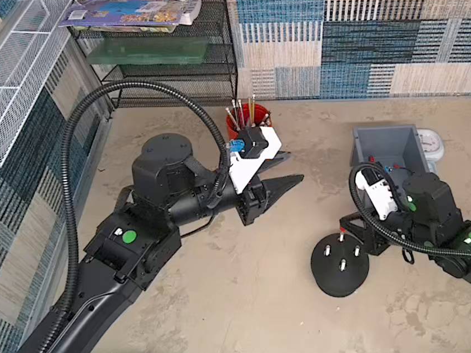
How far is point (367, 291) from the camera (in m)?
0.883
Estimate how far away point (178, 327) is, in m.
0.842
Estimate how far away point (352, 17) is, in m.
1.067
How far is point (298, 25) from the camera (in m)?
1.084
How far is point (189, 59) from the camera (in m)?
0.956
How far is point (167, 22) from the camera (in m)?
0.808
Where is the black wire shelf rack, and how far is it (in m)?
(184, 63), 0.957 m
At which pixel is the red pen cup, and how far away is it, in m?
(247, 117), 1.022 m
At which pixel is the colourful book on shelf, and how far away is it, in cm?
(163, 11), 83.1 cm
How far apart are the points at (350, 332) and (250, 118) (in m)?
0.521
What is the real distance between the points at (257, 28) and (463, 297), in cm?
78.8
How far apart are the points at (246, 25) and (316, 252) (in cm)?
59.2
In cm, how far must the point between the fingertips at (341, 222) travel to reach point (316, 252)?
10.8
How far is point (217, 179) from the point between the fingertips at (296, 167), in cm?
12.5
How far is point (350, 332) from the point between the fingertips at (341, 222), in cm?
22.8
